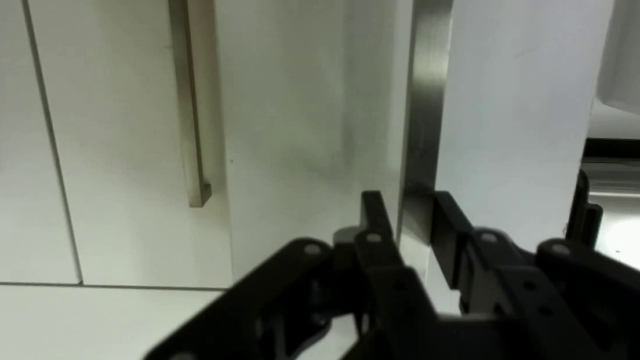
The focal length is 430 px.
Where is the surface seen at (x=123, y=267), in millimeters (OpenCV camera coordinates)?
(-211, 94, 462)

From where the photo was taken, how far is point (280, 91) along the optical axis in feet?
0.592

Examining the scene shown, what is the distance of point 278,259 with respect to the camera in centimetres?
11.6

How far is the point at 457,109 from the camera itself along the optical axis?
6.99 inches

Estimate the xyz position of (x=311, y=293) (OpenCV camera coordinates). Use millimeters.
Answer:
(-2, 31, 116)

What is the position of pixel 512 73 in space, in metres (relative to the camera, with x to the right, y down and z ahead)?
(0.079, -0.043, 0.172)

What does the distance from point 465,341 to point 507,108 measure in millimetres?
119

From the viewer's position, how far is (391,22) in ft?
0.548

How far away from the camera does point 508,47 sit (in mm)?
169

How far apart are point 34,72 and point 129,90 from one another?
0.291 ft

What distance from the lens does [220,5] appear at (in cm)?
16.9

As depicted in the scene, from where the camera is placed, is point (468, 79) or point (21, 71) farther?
point (21, 71)

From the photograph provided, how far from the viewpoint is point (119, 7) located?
0.372 m

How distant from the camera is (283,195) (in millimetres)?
203

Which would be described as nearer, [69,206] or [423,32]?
[423,32]

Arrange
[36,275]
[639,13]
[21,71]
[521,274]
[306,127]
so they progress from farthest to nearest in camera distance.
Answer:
1. [639,13]
2. [36,275]
3. [21,71]
4. [306,127]
5. [521,274]

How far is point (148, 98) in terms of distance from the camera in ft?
1.300

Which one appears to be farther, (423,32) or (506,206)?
(506,206)

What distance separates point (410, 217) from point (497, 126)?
0.059m

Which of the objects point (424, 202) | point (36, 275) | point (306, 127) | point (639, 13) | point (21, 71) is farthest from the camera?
point (639, 13)

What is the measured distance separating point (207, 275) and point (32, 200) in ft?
0.628

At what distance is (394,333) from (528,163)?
0.442ft

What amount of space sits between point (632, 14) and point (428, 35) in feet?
3.373
